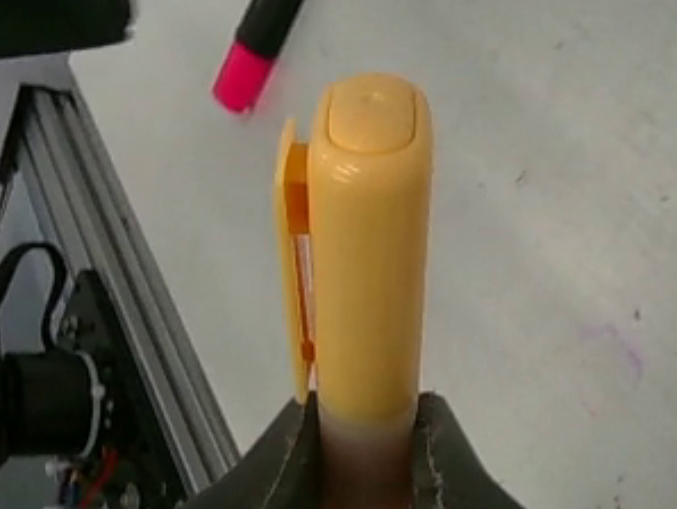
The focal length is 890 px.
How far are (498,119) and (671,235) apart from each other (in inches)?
3.37

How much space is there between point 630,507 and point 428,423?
5.97 inches

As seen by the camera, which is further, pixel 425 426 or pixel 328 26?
pixel 328 26

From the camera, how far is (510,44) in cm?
31.2

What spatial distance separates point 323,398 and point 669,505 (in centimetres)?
15.8

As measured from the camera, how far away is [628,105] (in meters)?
0.267

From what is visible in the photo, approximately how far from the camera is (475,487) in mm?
98

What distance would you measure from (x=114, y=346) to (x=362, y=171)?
1.589ft

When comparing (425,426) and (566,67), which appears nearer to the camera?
(425,426)

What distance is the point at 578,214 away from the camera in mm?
278

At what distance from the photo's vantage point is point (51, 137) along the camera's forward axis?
721 millimetres

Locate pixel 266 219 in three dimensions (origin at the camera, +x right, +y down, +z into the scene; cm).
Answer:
(-3.4, -1.7, 43.7)

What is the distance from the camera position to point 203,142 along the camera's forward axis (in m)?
0.502

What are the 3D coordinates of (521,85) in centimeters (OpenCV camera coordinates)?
(6.3, -5.8, 30.6)

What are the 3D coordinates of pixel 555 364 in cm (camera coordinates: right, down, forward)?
(6.9, 3.5, 27.9)

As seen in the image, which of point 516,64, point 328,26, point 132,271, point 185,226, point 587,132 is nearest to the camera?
point 587,132

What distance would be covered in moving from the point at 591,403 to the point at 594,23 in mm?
120

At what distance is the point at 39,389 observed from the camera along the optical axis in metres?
0.519

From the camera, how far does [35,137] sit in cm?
75.5

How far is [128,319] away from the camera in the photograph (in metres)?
0.560

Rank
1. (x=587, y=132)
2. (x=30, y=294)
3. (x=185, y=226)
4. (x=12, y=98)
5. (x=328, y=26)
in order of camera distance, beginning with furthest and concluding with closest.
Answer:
1. (x=12, y=98)
2. (x=30, y=294)
3. (x=185, y=226)
4. (x=328, y=26)
5. (x=587, y=132)

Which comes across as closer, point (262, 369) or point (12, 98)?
point (262, 369)

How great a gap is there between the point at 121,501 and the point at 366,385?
0.448 m
